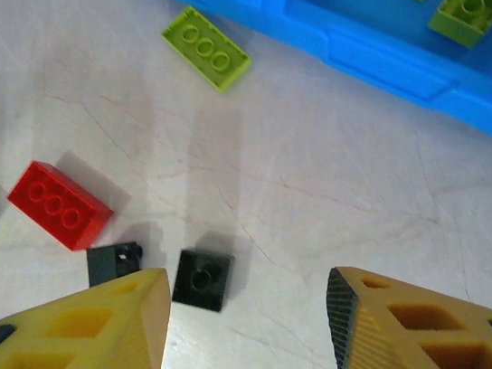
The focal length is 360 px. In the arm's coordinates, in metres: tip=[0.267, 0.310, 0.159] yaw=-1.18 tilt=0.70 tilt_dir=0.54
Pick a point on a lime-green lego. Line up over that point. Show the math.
Lime-green lego: at (192, 34)
Where the gripper would land: (275, 256)
Gap right in the image ~ -0.055 m
Gap up in the image ~ 0.156 m
Image right, in the arm's axes = (cos(yaw), sin(yaw)) = (cos(-1.18), sin(-1.18)) = (0.381, -0.925)
Image up, in the arm's axes = (-sin(yaw), cos(yaw)) = (0.925, 0.381)
Move = gap right * image right + gap up * image up = -0.055 * (0.381, -0.925) + 0.156 * (0.925, 0.381) = (0.123, 0.110) m
Goal = tip + move = (0.267, 0.310) + (0.123, 0.110) = (0.390, 0.420) m
Distance to move = sqrt(0.123**2 + 0.110**2) = 0.165 m
Lined up before moving (within 0.02 m)? 0.165 >= 0.02, so no
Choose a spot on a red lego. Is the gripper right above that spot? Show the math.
Red lego: at (68, 211)
Where the gripper would land: (275, 256)
Gap right in the image ~ -0.136 m
Gap up in the image ~ 0.030 m
Image right, in the arm's axes = (cos(yaw), sin(yaw)) = (cos(-1.18), sin(-1.18)) = (0.381, -0.925)
Image up, in the arm's axes = (-sin(yaw), cos(yaw)) = (0.925, 0.381)
Move = gap right * image right + gap up * image up = -0.136 * (0.381, -0.925) + 0.030 * (0.925, 0.381) = (-0.024, 0.137) m
Goal = tip + move = (0.267, 0.310) + (-0.024, 0.137) = (0.243, 0.447) m
Distance to move = sqrt((-0.024)**2 + 0.137**2) = 0.139 m
Lined up (within 0.02 m)? 0.139 >= 0.02, so no
